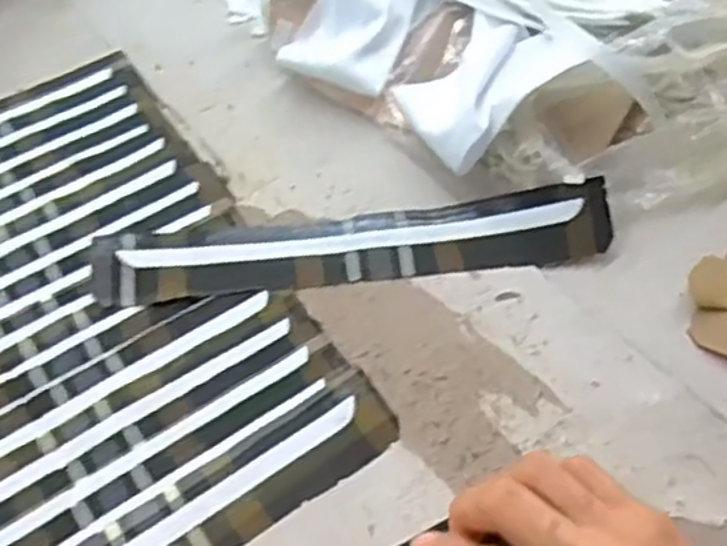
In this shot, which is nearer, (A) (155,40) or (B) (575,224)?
(B) (575,224)

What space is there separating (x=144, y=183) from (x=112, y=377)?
0.115 m

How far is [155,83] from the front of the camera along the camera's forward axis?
506 mm

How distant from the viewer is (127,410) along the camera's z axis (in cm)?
39.0

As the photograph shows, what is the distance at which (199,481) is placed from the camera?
37.5cm

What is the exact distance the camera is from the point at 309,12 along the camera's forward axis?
510mm

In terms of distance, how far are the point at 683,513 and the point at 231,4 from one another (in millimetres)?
388

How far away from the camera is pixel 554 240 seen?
44.7 cm

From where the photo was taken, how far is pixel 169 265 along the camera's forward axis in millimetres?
433

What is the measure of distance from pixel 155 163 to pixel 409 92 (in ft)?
0.476

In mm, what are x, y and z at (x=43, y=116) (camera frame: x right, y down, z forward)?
(-182, -89, 488)

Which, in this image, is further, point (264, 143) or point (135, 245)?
point (264, 143)

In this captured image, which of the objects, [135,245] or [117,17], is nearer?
[135,245]

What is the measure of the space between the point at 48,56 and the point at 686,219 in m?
0.379

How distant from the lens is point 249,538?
1.194ft

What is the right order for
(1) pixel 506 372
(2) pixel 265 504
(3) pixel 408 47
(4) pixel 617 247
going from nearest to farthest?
(2) pixel 265 504 < (1) pixel 506 372 < (4) pixel 617 247 < (3) pixel 408 47

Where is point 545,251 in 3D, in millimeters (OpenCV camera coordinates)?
(94, -11, 447)

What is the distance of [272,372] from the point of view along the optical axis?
1.328 ft

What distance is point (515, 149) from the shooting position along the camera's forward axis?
45.1 cm

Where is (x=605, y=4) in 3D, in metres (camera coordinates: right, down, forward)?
(0.140, -0.156, 0.498)

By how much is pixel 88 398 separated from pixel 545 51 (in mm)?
294

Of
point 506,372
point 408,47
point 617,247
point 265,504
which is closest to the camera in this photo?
point 265,504

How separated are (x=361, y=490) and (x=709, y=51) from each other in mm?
286
